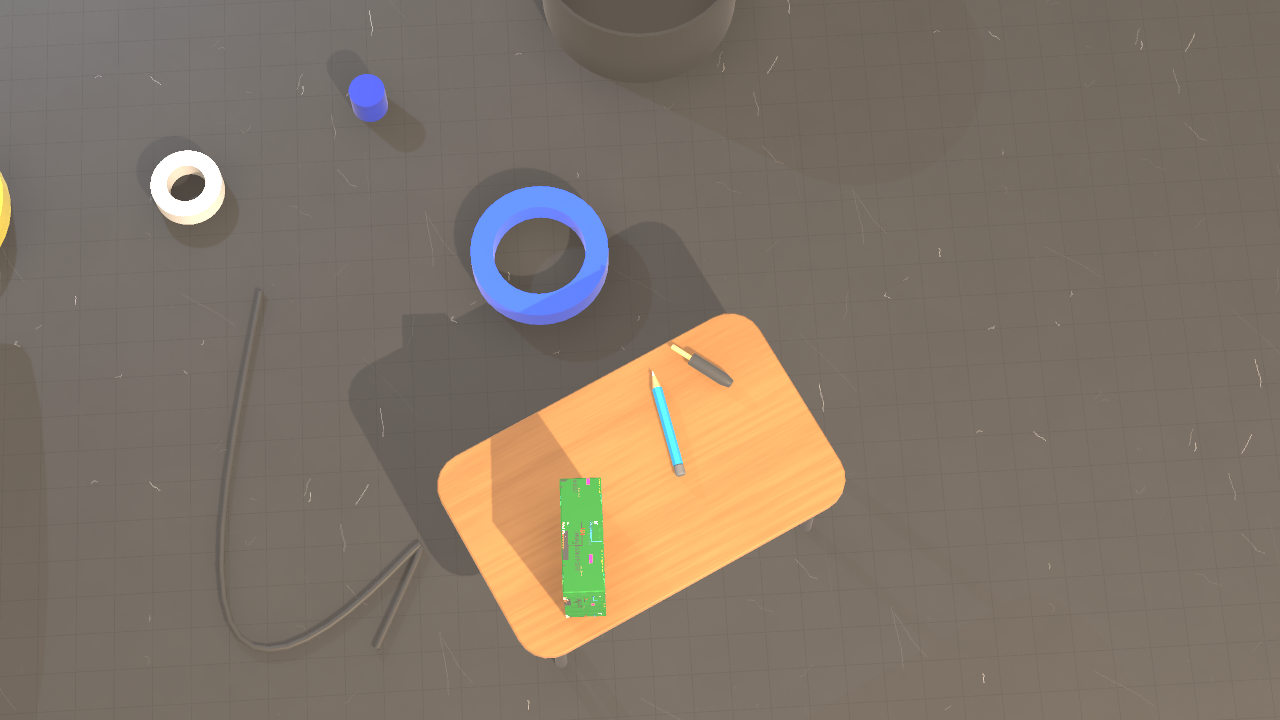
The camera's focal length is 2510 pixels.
Input: Does the point at x=935, y=388 fall at a range of less than 1 m from the camera? Answer yes or no.
Output: no
Input: Any idea how far the box at x=582, y=547 is from the point at x=518, y=542? No need to be exact.
Output: 0.1 m
Input: Tell me how far into the scene the point at x=304, y=149 sits, measured from the camera. No need to be exact.
Output: 2.1 m
Input: Let me know the depth of the pencil at x=667, y=427. No need to be exact.
Output: 1.9 m
Input: Depth to the box at x=582, y=547, please. No need to be exact.
Output: 1.8 m
Input: Please estimate how far the pencil at x=667, y=427 lies from the point at x=304, y=149. No need to be exact.
Output: 0.4 m
Input: How much distance separates the camera from the point at x=346, y=178? No need to be exact.
Output: 2.1 m
